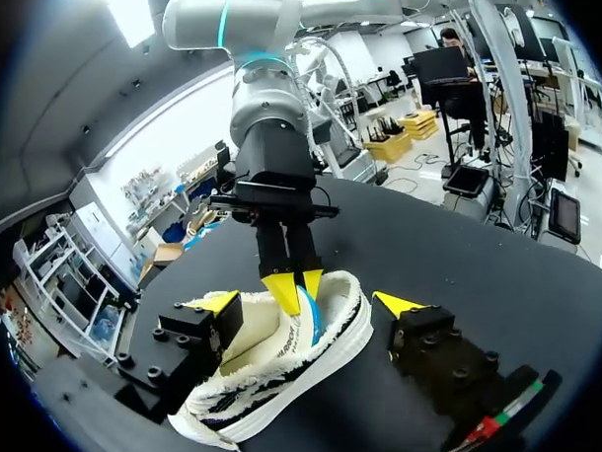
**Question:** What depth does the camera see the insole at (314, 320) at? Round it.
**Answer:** 0.14 m

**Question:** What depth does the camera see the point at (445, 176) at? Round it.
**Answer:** 1.40 m

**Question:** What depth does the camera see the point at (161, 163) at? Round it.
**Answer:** 3.71 m

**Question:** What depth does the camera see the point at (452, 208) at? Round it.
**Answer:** 0.83 m

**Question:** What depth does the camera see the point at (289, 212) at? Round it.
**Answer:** 0.18 m

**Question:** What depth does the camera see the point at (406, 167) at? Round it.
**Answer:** 1.82 m

